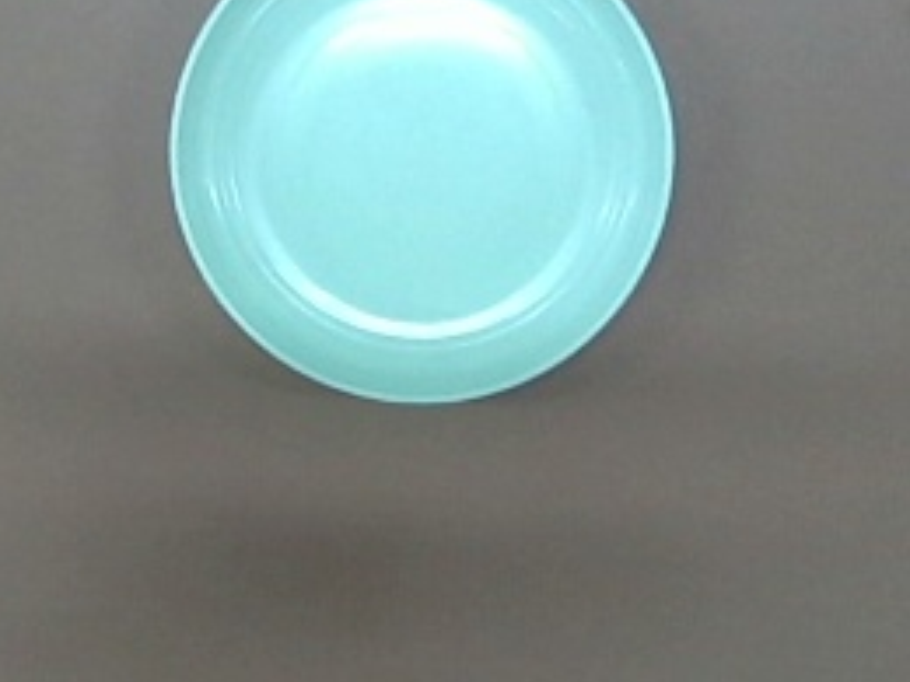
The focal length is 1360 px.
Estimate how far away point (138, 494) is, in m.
0.585
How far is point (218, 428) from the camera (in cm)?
57.9
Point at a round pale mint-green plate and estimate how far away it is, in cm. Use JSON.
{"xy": [421, 131], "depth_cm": 55.2}
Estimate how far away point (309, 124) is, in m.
0.552
